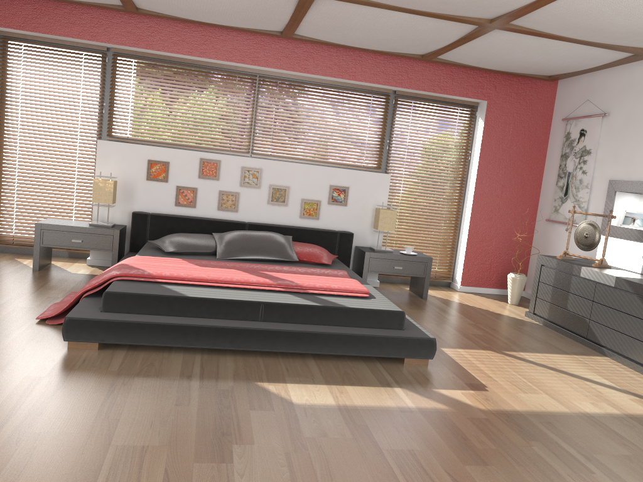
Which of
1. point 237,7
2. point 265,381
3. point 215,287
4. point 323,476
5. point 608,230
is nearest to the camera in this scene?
point 323,476

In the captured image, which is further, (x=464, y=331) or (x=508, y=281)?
(x=508, y=281)

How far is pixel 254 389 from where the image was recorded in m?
2.82

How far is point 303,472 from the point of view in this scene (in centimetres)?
210

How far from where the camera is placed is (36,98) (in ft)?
17.7

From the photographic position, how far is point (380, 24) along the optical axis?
4.38 metres

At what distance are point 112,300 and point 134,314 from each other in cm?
15

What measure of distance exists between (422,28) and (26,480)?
3978 mm

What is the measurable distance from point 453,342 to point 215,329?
1.85 metres

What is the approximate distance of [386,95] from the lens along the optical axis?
597 centimetres

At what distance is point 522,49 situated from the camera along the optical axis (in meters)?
4.65

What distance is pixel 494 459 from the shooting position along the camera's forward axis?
2371 mm

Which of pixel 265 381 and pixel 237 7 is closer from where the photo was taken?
pixel 265 381

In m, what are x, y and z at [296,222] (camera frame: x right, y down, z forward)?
(-0.25, -0.19, 5.69)

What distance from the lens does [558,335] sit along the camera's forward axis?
15.5 feet

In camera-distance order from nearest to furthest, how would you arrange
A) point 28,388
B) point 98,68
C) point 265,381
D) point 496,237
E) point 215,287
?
1. point 28,388
2. point 265,381
3. point 215,287
4. point 98,68
5. point 496,237

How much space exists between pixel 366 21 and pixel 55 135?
3202mm

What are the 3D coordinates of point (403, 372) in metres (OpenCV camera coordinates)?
(0.49, 0.79, 3.34)

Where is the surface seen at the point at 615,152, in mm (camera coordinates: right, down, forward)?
(2715, -816, 5150)

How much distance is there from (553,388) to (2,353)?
3112mm

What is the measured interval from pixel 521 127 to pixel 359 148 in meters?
1.81

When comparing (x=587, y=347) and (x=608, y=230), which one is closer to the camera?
(x=587, y=347)

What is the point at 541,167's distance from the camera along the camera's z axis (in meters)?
6.22
